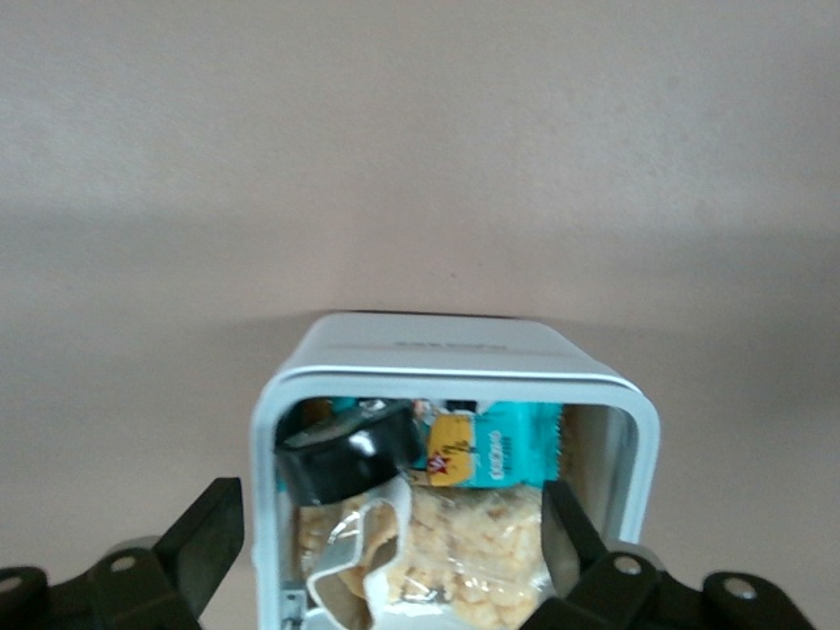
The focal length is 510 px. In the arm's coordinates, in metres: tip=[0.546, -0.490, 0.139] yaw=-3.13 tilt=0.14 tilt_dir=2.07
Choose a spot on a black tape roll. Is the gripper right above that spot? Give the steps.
Black tape roll: at (331, 460)
Going straight down, the gripper lands at: (391, 477)
Error right in the image ≈ -0.021 m
Error up in the image ≈ 0.011 m
Image right, in the arm's axes = (cos(yaw), sin(yaw)) = (cos(-3.13), sin(-3.13)) = (-1.000, -0.012)
Image up, in the arm's axes = (-sin(yaw), cos(yaw)) = (0.012, -1.000)
Move = error right × image right + error up × image up = -0.021 × (-1.000, -0.012) + 0.011 × (0.012, -1.000) = (0.021, -0.011) m
New position = tip + move = (0.546, -0.490) + (0.021, -0.011) = (0.567, -0.501) m
Distance to move = √(0.021² + (-0.011)²) = 0.024 m
Lined up (within 0.02 m)? 0.024 ≥ 0.02, so no
